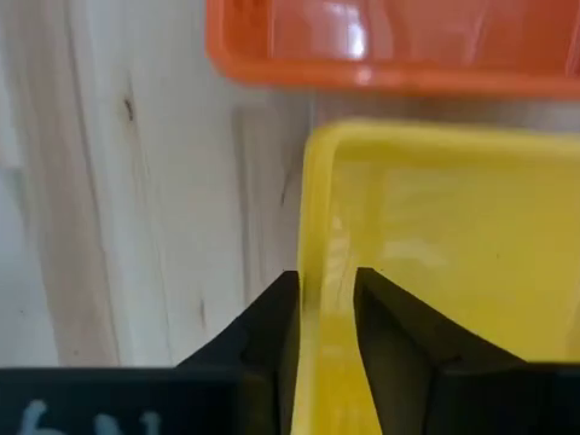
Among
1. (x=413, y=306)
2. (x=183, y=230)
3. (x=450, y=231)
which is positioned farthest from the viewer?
(x=183, y=230)

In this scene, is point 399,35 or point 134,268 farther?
point 134,268

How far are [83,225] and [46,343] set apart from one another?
80 mm

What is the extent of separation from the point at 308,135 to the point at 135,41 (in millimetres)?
101

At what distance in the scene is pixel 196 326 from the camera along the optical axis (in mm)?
238

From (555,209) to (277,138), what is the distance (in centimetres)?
14.4

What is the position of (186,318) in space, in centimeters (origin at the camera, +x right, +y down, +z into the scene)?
(-6.3, 6.2, 23.6)

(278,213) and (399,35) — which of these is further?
(278,213)

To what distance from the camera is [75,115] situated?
20.2cm

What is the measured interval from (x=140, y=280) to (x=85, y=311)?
3.8cm

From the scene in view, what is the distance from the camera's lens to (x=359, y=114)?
20.9 cm

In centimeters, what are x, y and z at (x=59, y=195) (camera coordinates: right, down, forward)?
(-12.6, -1.2, 21.1)

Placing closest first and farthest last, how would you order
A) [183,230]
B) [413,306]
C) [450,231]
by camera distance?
1. [413,306]
2. [450,231]
3. [183,230]

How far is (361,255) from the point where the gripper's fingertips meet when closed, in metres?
0.081

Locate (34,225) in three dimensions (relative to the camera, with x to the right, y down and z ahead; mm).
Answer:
(-142, 4, 213)

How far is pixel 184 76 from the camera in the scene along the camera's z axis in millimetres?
202

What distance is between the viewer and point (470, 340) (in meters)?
0.066

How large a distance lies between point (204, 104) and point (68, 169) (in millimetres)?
82

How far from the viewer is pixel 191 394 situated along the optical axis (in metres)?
0.033

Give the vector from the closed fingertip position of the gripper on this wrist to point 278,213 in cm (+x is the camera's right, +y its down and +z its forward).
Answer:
(-1.7, -2.1, 11.7)

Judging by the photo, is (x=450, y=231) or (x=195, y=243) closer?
(x=450, y=231)

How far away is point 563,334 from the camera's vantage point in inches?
8.09

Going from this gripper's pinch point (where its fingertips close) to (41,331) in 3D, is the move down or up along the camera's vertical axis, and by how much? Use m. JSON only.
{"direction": "down", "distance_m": 0.049}

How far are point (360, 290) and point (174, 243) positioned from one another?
150 mm

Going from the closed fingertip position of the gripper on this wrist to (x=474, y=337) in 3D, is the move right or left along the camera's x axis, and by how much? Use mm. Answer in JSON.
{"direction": "right", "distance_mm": 21}

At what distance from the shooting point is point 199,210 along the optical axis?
221 mm

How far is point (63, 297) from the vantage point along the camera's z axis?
22.5cm
